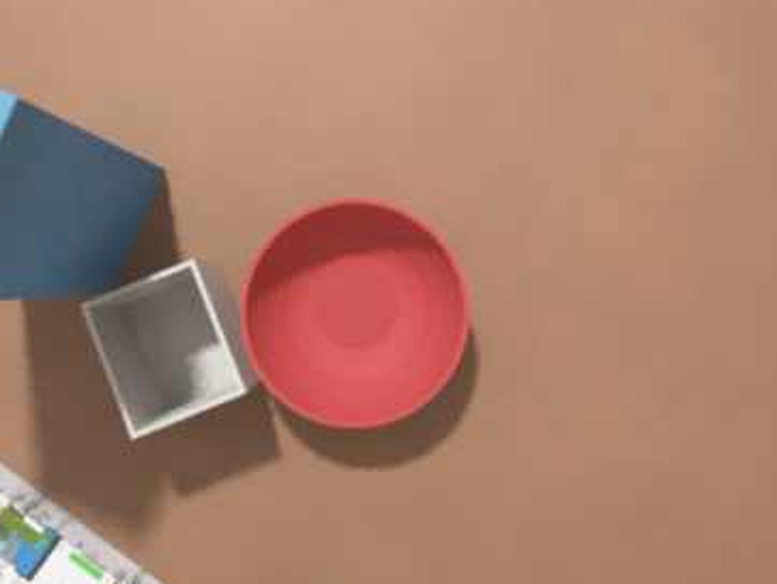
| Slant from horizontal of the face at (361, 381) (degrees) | 43° |
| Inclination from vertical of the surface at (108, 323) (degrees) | 0° |
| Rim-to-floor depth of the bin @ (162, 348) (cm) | 6.2 cm |
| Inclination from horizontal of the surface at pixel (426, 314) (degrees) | 42° |
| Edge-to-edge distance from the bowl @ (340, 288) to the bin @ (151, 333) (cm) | 0.4 cm |
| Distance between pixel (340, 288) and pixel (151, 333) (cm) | 11.9 cm |
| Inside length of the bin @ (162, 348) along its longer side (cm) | 7.1 cm |
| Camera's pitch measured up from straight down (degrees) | 2° |
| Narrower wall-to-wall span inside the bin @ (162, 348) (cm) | 5.9 cm |
